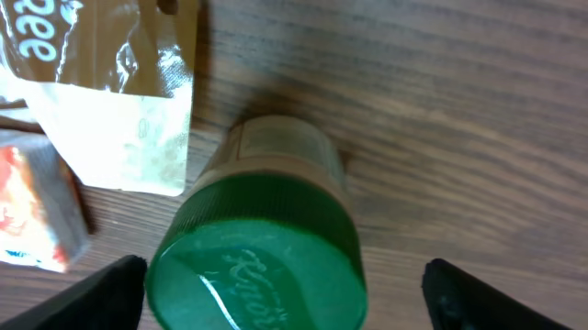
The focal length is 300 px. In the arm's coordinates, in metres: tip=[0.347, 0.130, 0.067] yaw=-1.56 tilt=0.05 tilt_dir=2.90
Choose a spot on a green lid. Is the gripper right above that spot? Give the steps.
Green lid: pixel (255, 267)
Spot straight below the gripper: (290, 273)
Gap right in the image ~ -0.009 m
Gap up in the image ~ 0.015 m
Image right, in the arm's axes = (cos(yaw), sin(yaw)) = (cos(-1.56), sin(-1.56)) = (0.011, -1.000)
Image up, in the arm's axes = (-sin(yaw), cos(yaw)) = (1.000, 0.011)
Move = gap right * image right + gap up * image up = -0.009 * (0.011, -1.000) + 0.015 * (1.000, 0.011) = (0.015, 0.009) m
New position = tip + move = (0.347, 0.130) + (0.015, 0.009) = (0.362, 0.139) m
Length of the move = sqrt(0.015**2 + 0.009**2) = 0.017 m
Lined up (within 0.02 m)? 0.017 < 0.02, so yes
